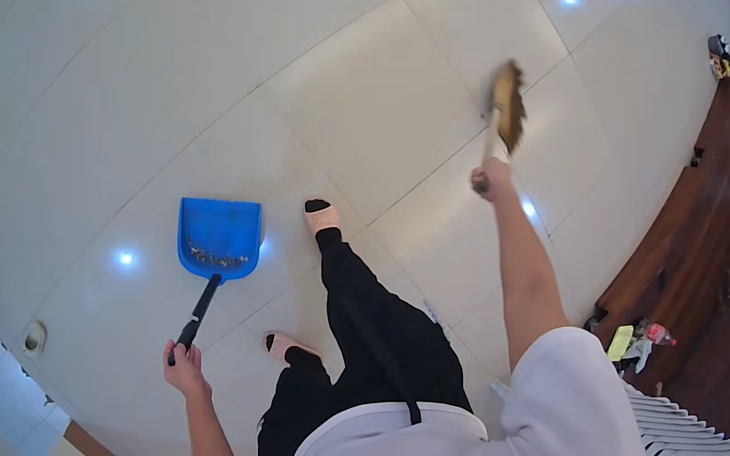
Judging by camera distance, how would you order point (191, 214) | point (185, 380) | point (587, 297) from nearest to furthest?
point (185, 380) < point (191, 214) < point (587, 297)

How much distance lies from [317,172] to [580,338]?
99.9cm

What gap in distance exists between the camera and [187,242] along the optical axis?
3.349 feet

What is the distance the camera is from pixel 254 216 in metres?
1.05

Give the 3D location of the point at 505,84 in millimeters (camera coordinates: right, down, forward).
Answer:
(541, -535, 1156)

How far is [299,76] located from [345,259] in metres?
0.62

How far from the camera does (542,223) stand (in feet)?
4.60

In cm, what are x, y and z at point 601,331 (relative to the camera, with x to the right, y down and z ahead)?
(130.4, 62.7, 153.4)

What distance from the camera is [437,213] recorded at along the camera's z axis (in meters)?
1.25

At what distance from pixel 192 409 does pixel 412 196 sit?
0.98 metres

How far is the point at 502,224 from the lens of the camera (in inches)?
19.57

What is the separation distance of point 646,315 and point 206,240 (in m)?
2.24

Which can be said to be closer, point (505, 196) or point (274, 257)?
point (505, 196)

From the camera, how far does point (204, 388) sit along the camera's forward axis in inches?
19.22

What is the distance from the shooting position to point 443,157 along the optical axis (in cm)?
118.4

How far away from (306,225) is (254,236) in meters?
0.18

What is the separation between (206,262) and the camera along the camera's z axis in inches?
41.48

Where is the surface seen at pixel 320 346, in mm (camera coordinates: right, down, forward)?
(-160, 439, 1217)

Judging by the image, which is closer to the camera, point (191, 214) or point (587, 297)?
point (191, 214)

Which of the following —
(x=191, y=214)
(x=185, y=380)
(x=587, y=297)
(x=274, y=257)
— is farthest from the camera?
(x=587, y=297)

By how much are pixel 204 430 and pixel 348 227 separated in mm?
866

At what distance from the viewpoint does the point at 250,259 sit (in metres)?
1.06
